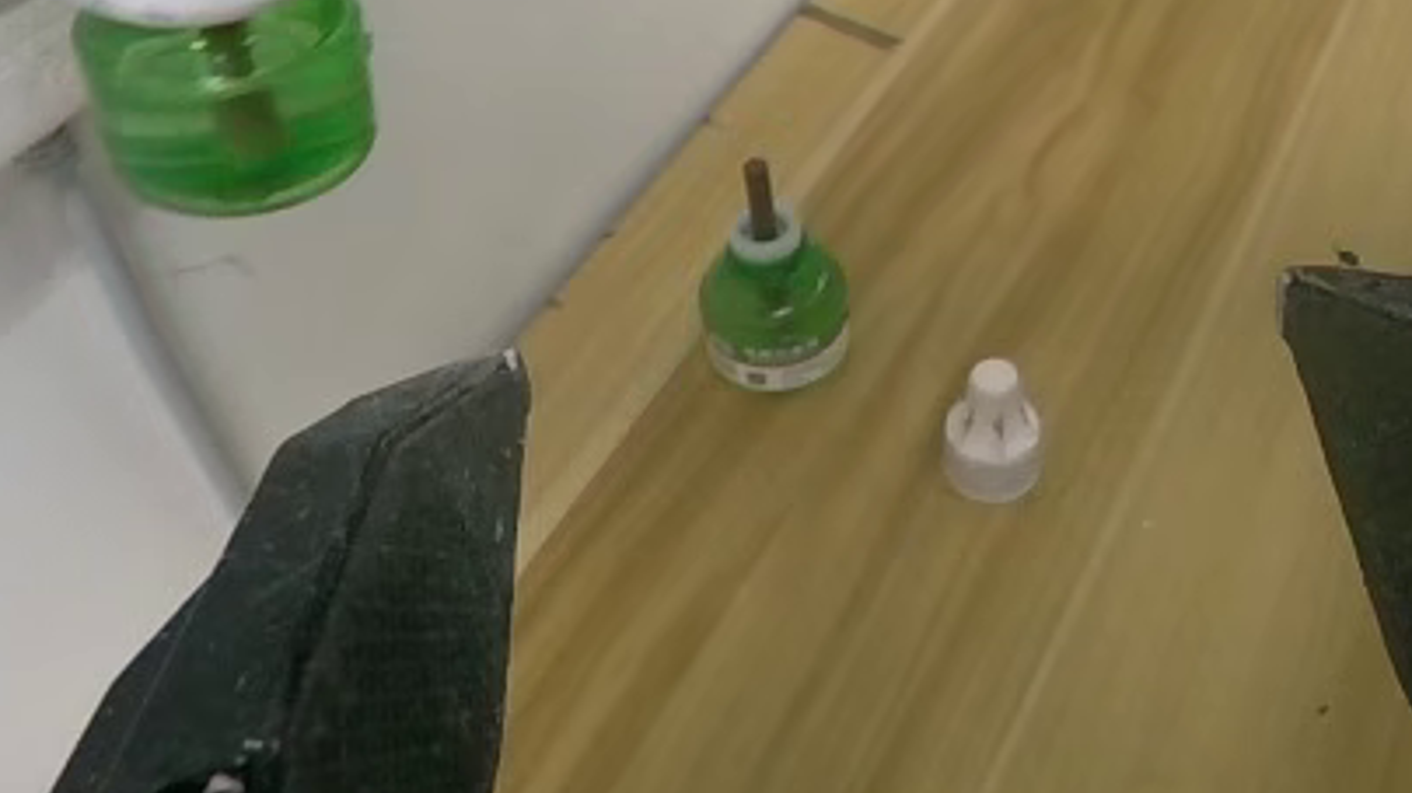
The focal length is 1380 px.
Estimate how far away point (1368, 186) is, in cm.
45.3
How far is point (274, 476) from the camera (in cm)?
8.1
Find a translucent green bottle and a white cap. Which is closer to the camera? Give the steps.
Translucent green bottle: at (228, 120), depth ≈ 19.3 cm
White cap: at (990, 455), depth ≈ 36.9 cm
Depths: 19.3 < 36.9
Answer: translucent green bottle
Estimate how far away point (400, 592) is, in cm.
7.5
